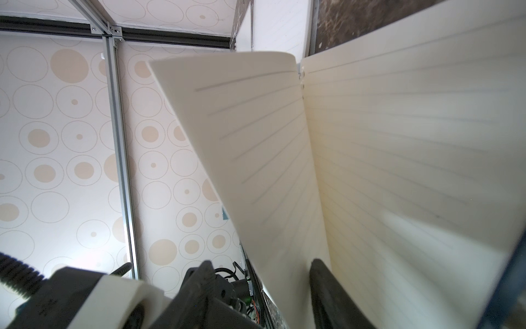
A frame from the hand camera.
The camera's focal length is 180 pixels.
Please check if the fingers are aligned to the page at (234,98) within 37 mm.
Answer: no
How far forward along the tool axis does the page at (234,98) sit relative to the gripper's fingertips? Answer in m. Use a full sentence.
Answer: The remaining forward travel before the fingers are even with the page at (234,98) is 0.017 m.
